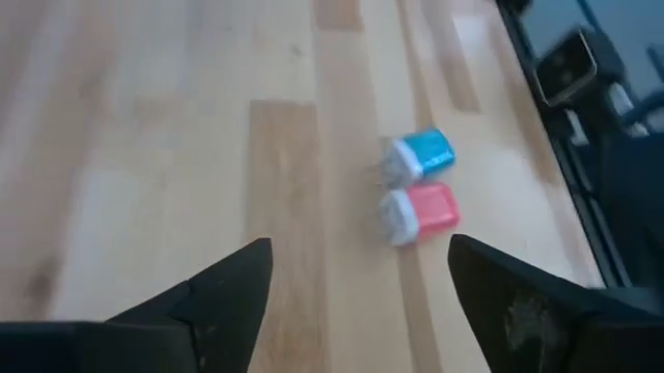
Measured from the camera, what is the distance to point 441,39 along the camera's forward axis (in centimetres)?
28.9

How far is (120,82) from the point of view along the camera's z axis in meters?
0.215

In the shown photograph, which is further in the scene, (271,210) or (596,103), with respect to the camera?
(596,103)

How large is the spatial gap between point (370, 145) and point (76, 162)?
178mm

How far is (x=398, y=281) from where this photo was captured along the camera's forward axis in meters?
0.196

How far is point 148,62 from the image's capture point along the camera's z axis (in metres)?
0.226

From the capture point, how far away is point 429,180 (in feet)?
0.743

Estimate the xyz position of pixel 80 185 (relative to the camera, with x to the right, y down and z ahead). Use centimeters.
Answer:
(-14.1, -0.2, 18.5)

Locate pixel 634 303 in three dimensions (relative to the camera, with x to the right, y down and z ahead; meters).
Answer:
(0.186, 0.070, 0.206)

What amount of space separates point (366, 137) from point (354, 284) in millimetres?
100

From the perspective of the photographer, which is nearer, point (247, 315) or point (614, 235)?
point (247, 315)

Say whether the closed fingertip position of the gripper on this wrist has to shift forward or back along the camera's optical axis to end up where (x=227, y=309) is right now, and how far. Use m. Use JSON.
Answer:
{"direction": "back", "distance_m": 0.039}

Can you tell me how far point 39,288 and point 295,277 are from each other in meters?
0.124

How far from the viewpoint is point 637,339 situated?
0.160ft

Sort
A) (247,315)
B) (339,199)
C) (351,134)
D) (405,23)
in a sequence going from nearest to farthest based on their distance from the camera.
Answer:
1. (247,315)
2. (339,199)
3. (351,134)
4. (405,23)

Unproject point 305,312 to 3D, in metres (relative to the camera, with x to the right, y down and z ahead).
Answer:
(-0.015, 0.066, 0.180)

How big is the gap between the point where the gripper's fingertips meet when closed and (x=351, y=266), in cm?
8.9

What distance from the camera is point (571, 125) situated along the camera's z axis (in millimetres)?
258

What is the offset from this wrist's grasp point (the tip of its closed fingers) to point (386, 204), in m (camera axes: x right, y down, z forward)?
(0.020, -0.010, 0.086)

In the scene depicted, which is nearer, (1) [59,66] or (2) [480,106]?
(1) [59,66]

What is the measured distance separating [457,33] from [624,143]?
15.6 cm

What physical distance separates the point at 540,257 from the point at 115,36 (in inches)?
12.72

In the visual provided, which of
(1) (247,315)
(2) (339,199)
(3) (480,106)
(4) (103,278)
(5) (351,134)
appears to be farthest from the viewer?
(3) (480,106)

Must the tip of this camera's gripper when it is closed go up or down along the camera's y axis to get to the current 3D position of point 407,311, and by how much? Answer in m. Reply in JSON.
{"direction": "down", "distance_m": 0.050}

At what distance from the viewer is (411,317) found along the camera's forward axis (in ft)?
0.619

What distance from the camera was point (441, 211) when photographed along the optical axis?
0.186 meters

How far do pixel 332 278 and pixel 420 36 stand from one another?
0.218m
